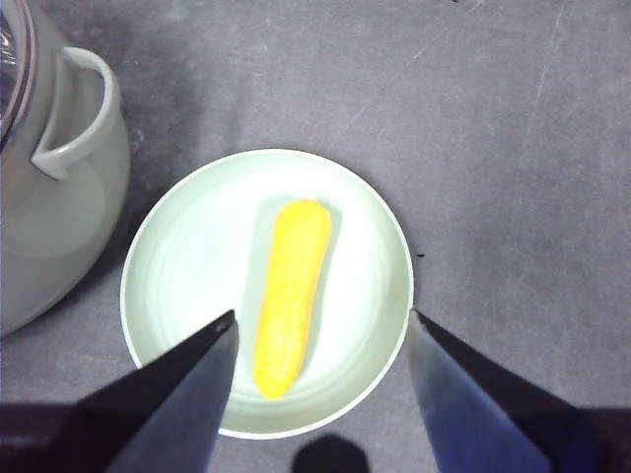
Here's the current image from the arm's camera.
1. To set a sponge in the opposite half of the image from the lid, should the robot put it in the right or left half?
right
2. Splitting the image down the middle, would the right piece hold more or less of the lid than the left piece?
less
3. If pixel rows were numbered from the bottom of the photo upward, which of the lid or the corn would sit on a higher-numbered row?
the lid
